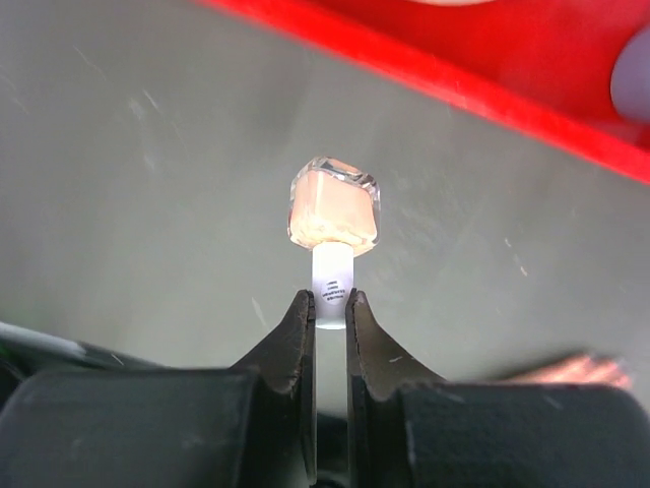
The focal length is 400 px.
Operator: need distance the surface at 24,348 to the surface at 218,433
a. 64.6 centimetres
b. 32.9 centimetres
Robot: b
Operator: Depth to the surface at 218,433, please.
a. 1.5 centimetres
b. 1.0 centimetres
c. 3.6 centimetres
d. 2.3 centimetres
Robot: c
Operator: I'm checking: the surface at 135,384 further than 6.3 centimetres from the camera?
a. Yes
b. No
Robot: b
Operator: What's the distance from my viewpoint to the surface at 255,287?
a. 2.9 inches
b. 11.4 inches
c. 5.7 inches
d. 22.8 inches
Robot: b
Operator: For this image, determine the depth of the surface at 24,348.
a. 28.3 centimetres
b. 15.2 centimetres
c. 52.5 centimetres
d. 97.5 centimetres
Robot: a
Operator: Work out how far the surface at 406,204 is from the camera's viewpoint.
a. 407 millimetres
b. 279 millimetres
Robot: b
